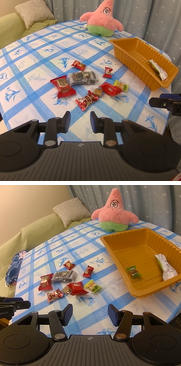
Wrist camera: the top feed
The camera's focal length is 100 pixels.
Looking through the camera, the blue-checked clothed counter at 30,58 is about 36.3 cm away.
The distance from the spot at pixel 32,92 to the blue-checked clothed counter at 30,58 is 18.4 cm.
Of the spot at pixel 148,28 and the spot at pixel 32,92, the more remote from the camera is the spot at pixel 148,28.
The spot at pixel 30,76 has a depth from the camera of 30.4 cm.
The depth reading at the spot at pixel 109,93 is 28.2 cm.
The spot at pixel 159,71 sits 36.2 cm from the camera.
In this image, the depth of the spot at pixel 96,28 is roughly 48.8 cm.
